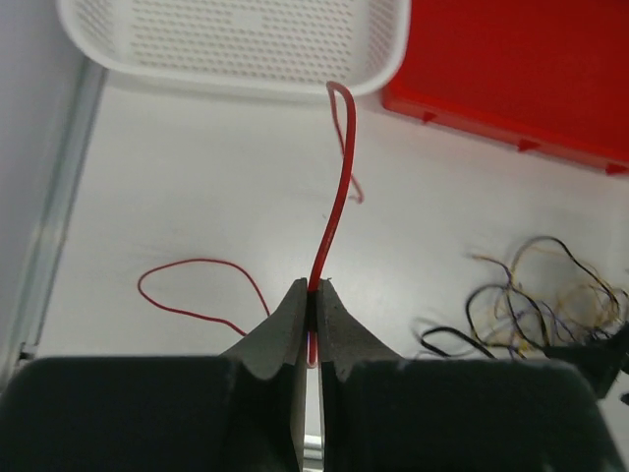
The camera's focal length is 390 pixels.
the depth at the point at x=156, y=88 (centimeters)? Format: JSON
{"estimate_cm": 47.7}

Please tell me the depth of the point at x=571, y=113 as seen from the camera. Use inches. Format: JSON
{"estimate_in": 21.4}

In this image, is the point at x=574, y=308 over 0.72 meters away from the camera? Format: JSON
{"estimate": false}

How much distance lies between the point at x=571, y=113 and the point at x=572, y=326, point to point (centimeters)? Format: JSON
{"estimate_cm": 30.5}

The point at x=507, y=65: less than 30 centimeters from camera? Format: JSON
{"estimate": false}

